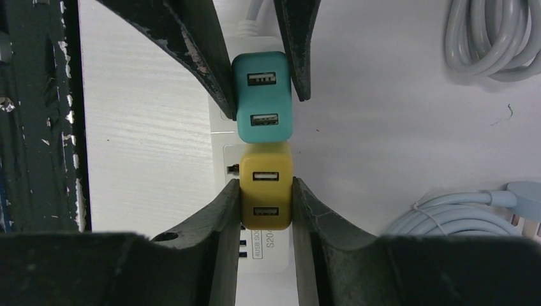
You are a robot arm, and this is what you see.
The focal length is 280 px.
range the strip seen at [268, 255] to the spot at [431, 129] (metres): 0.148
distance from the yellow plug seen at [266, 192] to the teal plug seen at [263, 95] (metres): 0.045
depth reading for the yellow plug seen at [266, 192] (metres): 0.132
